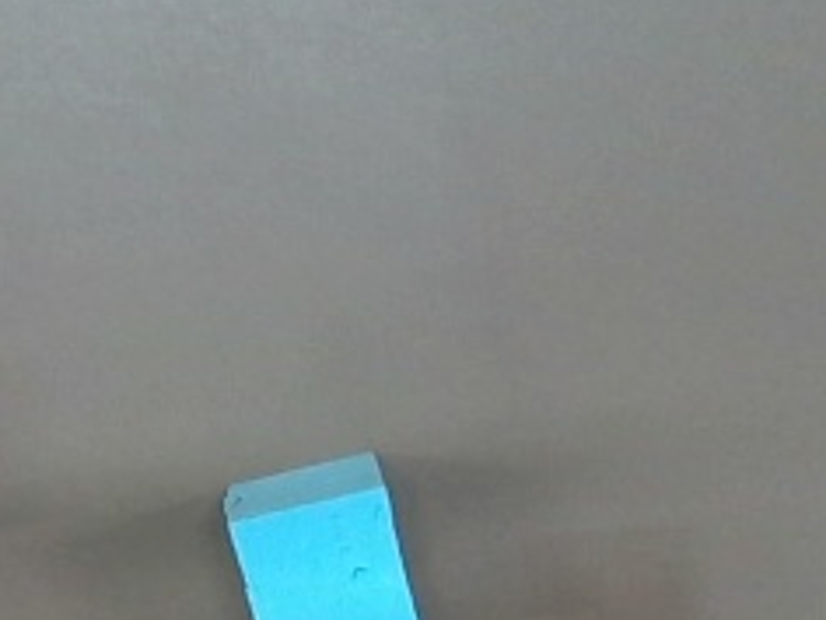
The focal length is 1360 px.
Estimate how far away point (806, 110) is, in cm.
51.1
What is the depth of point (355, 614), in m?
0.486
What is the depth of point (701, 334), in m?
0.528
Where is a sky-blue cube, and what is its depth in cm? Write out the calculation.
Pixel: (313, 530)
Opposite edges: (246, 582), (395, 546)
Span in the image = √((395 - 246)² + (582 - 546)²) = 153 px
True span ≈ 5.5 cm
Distance from the camera = focal length × true span / span in the image = 1360 × 5.5 / 153 = 48.9 cm
